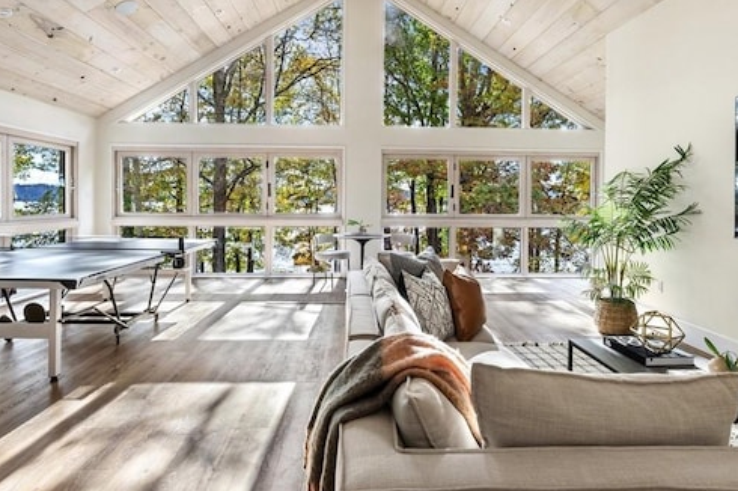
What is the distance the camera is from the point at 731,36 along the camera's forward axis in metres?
3.98

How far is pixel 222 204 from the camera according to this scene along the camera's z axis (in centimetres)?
829

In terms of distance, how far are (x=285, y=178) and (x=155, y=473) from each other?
6281 millimetres

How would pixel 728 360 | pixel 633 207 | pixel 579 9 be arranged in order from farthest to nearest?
1. pixel 579 9
2. pixel 633 207
3. pixel 728 360

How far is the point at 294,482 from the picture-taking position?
2295mm

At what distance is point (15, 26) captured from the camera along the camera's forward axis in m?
4.94

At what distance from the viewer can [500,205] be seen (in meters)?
8.46

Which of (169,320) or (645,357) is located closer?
(645,357)

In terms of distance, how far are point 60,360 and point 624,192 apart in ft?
15.9

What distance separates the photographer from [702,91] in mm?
4316

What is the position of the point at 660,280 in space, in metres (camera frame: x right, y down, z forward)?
(2.73, 0.33, 5.03)

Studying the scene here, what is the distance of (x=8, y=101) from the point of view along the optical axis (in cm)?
607

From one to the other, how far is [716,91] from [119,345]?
5.16 metres

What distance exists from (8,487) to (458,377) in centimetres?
200

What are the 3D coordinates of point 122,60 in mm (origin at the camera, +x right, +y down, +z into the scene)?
(-2945, -2209, 6591)

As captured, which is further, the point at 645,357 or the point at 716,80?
the point at 716,80

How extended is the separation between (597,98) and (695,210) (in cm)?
385

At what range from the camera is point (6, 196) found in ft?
20.4

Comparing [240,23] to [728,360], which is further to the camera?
[240,23]

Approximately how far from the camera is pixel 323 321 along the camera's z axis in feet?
17.7

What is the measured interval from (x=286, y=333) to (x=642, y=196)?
3.34m

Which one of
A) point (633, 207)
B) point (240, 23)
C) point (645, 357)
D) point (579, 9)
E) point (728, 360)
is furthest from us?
point (240, 23)

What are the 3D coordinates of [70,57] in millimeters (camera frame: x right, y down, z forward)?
(-3178, -1995, 5870)
